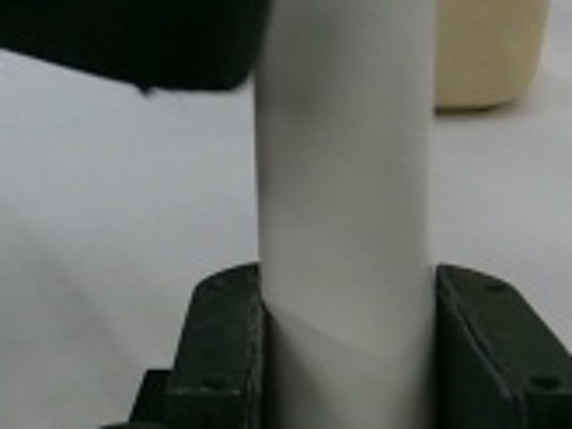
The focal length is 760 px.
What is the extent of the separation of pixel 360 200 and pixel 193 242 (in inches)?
6.88

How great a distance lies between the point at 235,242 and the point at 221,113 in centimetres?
9.1

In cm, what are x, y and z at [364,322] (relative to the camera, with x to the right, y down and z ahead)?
(0.8, 1.2, 8.1)

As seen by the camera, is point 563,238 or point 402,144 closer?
point 402,144

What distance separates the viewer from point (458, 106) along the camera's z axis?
0.980 ft

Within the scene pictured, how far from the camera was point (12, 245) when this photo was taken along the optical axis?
25.3cm

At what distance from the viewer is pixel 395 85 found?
7.6 cm

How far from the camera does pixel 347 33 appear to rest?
2.85 inches

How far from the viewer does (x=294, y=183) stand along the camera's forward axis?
77mm

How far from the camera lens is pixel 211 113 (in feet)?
1.054

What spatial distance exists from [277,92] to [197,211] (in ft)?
0.628

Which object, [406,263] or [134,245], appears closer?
[406,263]

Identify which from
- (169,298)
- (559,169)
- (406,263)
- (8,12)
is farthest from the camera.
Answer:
(559,169)

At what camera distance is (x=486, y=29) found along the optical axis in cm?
27.5

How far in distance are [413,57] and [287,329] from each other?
1.23 inches

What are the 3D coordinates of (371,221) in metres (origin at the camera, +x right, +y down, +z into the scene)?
(0.009, 0.001, 0.078)

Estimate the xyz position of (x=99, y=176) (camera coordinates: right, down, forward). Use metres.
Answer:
(-0.070, -0.014, 0.285)

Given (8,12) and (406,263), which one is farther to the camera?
(406,263)

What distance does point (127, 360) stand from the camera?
0.205 m

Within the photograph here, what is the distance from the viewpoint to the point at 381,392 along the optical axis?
0.275 feet

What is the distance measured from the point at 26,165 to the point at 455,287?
0.241m

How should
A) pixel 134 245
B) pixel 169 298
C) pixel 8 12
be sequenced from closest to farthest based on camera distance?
pixel 8 12 < pixel 169 298 < pixel 134 245
